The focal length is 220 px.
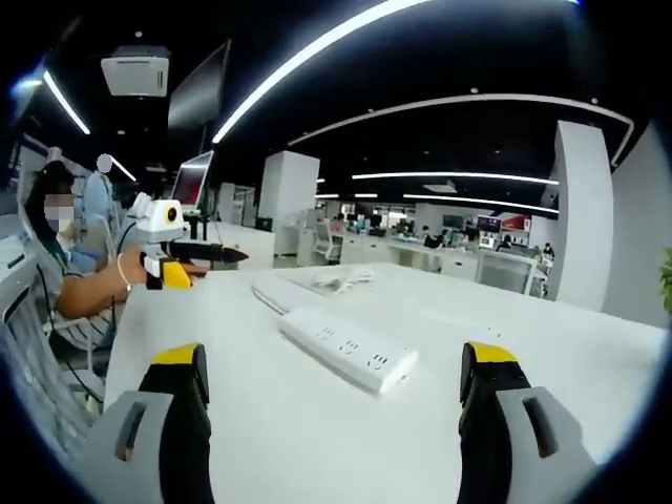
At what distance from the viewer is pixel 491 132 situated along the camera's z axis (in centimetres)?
243.3

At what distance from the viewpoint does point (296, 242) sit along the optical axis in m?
4.737

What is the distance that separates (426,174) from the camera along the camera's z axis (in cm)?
452.9

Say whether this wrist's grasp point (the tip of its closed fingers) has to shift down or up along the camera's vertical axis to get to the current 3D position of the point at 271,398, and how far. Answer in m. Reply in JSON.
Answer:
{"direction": "down", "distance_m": 0.099}

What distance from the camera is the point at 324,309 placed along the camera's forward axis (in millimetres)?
475

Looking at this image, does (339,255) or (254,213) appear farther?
(254,213)

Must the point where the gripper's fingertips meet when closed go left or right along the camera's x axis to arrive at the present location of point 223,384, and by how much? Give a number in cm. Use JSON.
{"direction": "left", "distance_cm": 13.3}

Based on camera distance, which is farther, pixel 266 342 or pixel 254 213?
pixel 254 213

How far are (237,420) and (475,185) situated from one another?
5767mm

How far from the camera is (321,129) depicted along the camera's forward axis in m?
3.696

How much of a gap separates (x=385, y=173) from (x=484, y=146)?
2400 millimetres

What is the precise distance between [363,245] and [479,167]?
311.7cm

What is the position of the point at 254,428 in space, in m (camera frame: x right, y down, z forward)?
(-0.071, 0.158, 0.141)

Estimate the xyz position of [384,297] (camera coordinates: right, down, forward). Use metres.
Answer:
(0.139, 0.127, 0.590)

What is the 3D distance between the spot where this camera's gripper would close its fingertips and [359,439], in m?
0.118

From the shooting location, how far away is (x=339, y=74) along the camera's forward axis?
214.6 centimetres

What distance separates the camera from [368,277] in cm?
70.4

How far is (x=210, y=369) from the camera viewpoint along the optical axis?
0.685 feet

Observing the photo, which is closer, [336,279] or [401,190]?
[336,279]

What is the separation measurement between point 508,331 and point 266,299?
57.1 centimetres

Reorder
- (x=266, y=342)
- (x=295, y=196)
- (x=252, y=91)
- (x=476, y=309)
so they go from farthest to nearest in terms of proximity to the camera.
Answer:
(x=295, y=196) → (x=252, y=91) → (x=476, y=309) → (x=266, y=342)

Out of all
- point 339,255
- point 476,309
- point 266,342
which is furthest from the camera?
point 339,255

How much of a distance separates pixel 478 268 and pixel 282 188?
4.128m

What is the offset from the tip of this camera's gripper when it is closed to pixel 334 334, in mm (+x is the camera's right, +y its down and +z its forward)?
(-11, 64, 177)

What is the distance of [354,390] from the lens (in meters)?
0.225

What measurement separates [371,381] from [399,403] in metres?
0.045

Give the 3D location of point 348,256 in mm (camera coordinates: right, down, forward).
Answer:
(208, 79, 3284)
